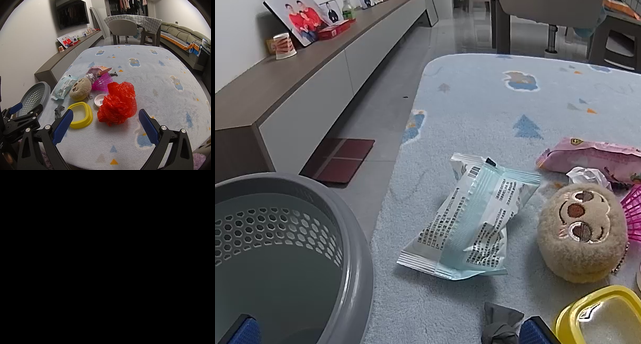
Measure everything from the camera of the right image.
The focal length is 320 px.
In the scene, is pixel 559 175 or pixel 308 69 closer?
pixel 559 175

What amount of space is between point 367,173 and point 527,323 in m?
0.96

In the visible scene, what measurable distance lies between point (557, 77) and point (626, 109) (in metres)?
0.13

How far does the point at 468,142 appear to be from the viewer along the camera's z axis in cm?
34.3

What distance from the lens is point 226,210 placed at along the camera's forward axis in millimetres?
291

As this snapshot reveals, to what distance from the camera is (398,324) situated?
181 mm

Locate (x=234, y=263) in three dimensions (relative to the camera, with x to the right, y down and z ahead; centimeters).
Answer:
(-22.4, 10.0, 31.4)

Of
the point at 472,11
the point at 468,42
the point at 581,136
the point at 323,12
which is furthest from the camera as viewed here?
the point at 472,11

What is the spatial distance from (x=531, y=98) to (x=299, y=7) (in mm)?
1067

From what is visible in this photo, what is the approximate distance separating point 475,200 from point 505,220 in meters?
0.02

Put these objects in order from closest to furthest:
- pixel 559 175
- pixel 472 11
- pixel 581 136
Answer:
pixel 559 175 < pixel 581 136 < pixel 472 11

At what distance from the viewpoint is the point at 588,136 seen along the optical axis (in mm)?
353

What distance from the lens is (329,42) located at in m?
1.04

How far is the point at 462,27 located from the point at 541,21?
86.58 inches

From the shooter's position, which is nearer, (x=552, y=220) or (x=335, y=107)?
(x=552, y=220)

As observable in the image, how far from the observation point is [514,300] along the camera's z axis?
19.2 cm

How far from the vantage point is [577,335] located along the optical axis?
0.15 meters

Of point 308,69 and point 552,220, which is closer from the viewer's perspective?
point 552,220

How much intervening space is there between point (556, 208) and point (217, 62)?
3.240ft

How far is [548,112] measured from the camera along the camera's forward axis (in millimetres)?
398

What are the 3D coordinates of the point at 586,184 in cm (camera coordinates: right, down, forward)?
(11.8, 0.6, 22.0)

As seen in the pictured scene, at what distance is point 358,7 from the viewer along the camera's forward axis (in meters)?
1.78

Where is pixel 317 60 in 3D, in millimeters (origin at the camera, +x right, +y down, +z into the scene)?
(-306, -333, 857)
